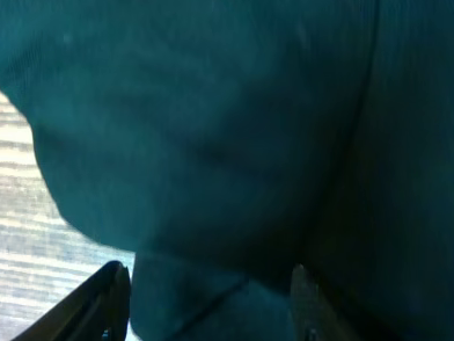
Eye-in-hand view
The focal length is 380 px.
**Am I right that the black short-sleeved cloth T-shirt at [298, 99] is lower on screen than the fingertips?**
No.

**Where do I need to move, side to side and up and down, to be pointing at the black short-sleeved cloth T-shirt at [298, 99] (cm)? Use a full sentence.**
The planar move that aligns the end effector with the black short-sleeved cloth T-shirt is 3 centimetres to the right and 3 centimetres up.

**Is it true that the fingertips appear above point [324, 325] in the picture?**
Yes.

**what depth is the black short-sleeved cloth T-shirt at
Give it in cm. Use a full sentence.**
The distance from the camera to the black short-sleeved cloth T-shirt is 14 centimetres.

